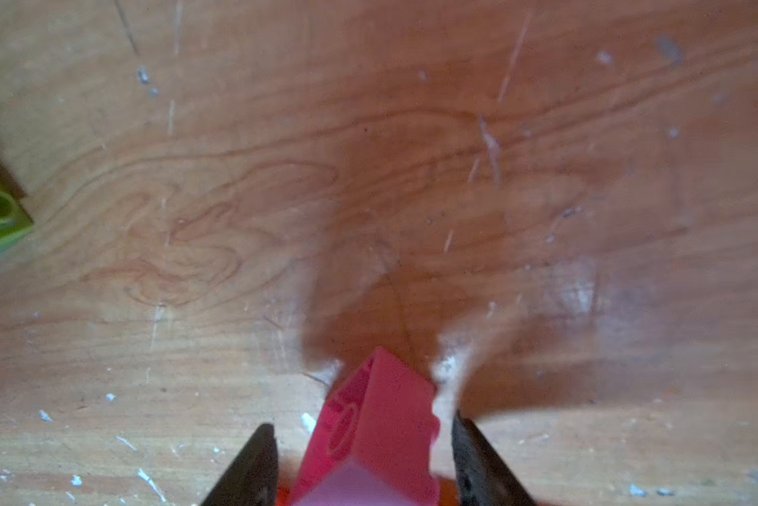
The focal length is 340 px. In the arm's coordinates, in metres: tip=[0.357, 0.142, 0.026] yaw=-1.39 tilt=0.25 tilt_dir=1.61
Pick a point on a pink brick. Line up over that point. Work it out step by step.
Pink brick: pixel (366, 487)
Spot straight below the gripper: (367, 440)
Gap right in the image ~ 0.004 m
Gap up in the image ~ 0.013 m (as if seen from straight overhead; perspective puts the point's pixel below the landing spot)
Image right, in the arm's axes = (cos(yaw), sin(yaw)) = (cos(-1.39), sin(-1.39)) = (0.180, -0.984)
Image up, in the arm's axes = (-sin(yaw), cos(yaw)) = (0.984, 0.180)
Move = gap right * image right + gap up * image up = 0.004 * (0.180, -0.984) + 0.013 * (0.984, 0.180) = (0.014, -0.002) m
Goal = tip + move = (0.357, 0.142) + (0.014, -0.002) = (0.371, 0.140) m
Distance to move = sqrt(0.014**2 + (-0.002)**2) = 0.014 m
Lined up before the move (within 0.02 m)? 0.014 < 0.02, so yes
